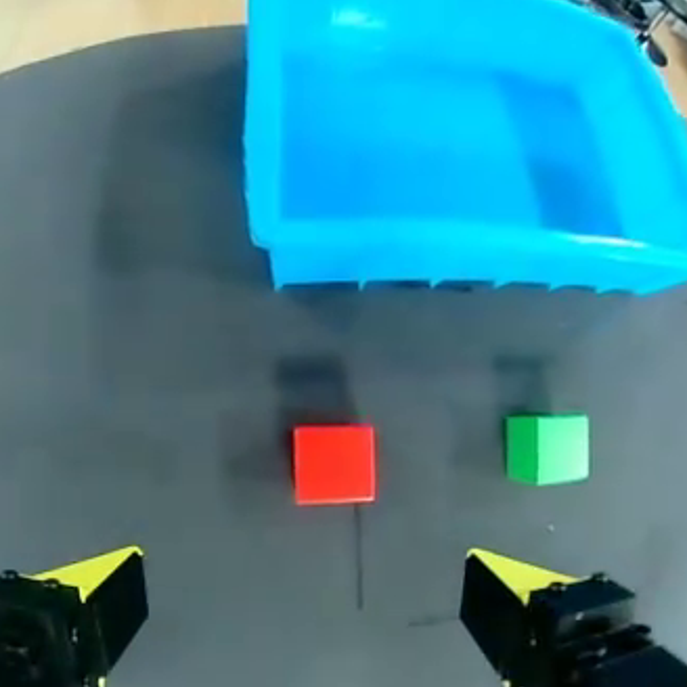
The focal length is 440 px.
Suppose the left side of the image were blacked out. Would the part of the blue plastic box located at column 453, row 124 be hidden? no
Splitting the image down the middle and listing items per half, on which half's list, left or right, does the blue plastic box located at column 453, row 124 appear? right
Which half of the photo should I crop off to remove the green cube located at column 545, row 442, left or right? right
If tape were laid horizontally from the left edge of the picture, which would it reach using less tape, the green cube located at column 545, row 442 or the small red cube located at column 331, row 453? the small red cube
